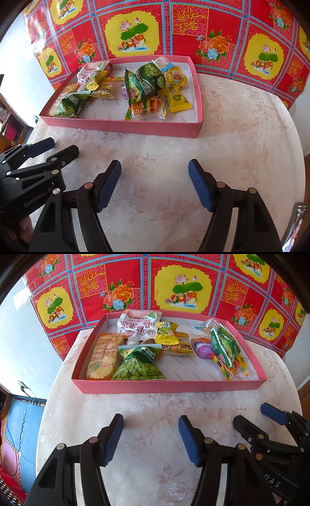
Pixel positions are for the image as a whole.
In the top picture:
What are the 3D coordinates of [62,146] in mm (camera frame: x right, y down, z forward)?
(-143, 26, 142)

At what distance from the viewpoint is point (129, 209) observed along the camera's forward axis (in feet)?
0.322

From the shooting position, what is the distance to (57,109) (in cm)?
14.6

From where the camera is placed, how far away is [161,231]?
0.084 m

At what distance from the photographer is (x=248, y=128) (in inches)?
5.46

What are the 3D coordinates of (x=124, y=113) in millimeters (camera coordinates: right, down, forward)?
(-44, -23, 166)

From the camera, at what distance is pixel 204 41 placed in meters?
0.166

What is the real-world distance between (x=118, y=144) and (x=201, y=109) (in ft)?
0.342

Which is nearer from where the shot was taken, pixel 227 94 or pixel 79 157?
pixel 79 157

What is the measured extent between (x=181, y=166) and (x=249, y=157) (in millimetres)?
93

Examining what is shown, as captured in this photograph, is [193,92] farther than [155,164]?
Yes

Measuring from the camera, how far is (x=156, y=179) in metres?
0.115

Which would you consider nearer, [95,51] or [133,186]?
[133,186]

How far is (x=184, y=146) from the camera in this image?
5.24 inches

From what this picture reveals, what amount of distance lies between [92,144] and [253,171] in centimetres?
21.2

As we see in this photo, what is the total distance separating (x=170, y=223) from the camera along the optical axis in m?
0.088

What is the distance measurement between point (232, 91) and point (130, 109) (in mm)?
192
